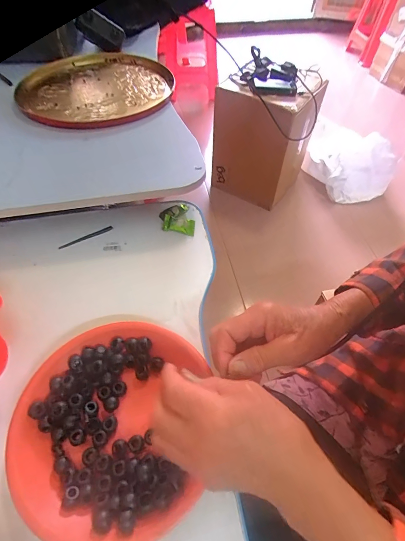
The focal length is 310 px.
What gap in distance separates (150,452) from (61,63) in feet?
2.422

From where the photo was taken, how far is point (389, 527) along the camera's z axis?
0.658 feet

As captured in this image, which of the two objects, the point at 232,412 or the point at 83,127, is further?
the point at 83,127

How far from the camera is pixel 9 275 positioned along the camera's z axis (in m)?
0.412

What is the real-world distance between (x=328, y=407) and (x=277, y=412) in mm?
186

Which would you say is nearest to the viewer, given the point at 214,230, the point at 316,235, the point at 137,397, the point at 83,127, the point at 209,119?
the point at 137,397

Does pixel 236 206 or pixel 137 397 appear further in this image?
pixel 236 206

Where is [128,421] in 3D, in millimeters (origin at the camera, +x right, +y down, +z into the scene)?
(-76, 154, 317)

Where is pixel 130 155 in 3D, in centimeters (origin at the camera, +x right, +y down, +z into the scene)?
(-14.2, -22.6, 60.8)

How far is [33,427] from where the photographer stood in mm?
299

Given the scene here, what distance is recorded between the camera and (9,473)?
270 mm

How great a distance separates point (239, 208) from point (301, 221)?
30.8 centimetres

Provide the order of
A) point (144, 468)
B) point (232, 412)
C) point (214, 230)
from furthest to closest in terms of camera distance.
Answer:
point (214, 230), point (144, 468), point (232, 412)

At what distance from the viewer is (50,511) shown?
0.262 m

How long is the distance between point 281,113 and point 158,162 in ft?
2.165

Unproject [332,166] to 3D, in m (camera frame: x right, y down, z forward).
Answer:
(0.589, -0.467, 1.397)

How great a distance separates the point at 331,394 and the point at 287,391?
0.178 feet

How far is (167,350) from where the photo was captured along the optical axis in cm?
34.8

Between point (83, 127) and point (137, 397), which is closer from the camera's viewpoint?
point (137, 397)

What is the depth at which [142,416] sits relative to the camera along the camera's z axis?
12.60 inches

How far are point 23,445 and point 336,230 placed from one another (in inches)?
59.86

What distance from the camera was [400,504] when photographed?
0.283 m

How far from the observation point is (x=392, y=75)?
2.238 m
